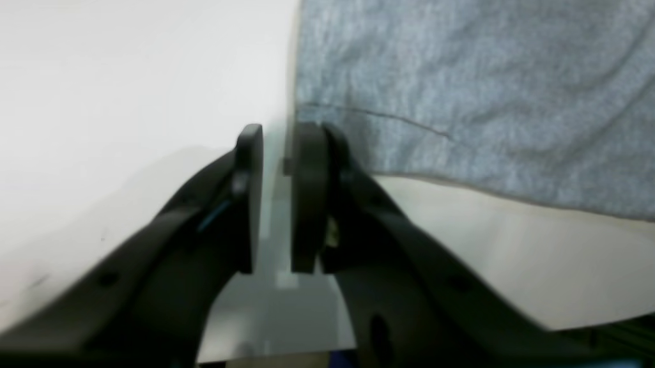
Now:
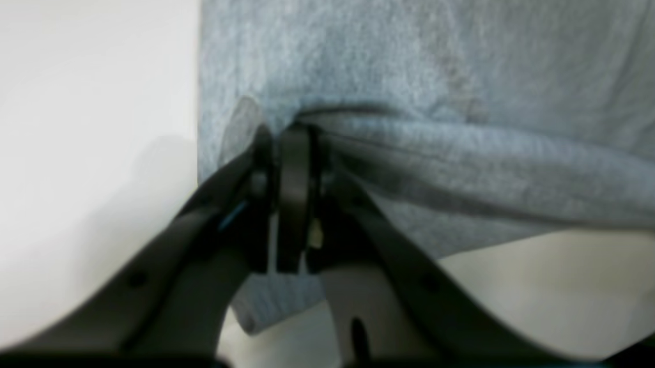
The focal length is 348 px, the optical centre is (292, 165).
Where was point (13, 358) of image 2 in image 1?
on the gripper
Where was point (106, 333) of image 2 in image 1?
on the gripper
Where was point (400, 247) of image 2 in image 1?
on the gripper
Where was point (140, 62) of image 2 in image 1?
out of view
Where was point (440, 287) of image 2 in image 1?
on the gripper
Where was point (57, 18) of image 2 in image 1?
out of view
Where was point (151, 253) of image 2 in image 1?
on the gripper
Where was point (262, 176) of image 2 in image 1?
on the gripper
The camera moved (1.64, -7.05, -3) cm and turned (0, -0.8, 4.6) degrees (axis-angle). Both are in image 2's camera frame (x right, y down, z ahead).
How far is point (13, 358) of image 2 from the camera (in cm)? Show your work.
In image 1: it moves with the camera, so can't triangulate
Depth: about 3.9 cm
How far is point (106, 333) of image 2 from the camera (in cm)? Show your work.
In image 1: it moves with the camera, so can't triangulate
Depth: about 5.1 cm
